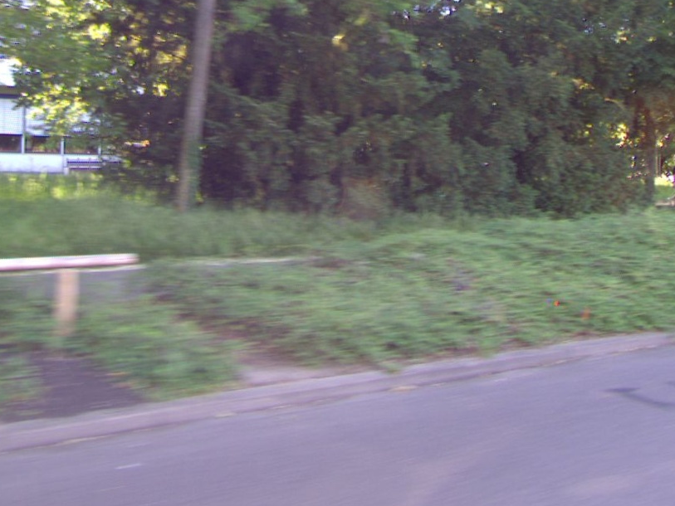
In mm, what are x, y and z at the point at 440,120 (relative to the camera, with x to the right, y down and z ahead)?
(1912, -2435, 15982)

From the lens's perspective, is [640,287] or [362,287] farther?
[640,287]

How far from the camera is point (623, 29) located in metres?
17.6

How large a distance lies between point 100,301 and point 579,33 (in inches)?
514

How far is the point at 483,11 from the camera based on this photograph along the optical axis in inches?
692

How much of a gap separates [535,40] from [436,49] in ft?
7.98

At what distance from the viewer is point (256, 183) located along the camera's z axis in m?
14.4

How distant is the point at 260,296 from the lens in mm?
6957

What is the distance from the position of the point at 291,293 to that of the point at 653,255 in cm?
420

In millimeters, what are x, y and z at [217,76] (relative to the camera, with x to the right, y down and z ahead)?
(-2071, -2935, 13922)

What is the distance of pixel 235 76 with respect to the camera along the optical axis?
665 inches

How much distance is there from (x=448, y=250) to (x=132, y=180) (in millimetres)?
8459

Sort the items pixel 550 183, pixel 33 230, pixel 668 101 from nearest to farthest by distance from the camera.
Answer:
pixel 33 230 → pixel 550 183 → pixel 668 101

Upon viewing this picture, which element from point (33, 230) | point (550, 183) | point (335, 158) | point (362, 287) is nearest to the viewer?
point (362, 287)

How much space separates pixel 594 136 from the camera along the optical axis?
1864 cm

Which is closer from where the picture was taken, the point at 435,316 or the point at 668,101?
the point at 435,316

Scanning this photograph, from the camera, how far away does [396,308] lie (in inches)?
281

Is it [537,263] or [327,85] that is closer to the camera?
[537,263]

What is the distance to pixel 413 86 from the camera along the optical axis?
50.2 ft

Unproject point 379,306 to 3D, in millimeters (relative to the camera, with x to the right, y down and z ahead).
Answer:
(330, 429, 7200)

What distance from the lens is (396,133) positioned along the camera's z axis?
15.7 metres

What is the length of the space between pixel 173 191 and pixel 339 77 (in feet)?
13.5

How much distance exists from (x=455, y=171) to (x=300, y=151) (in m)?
3.68
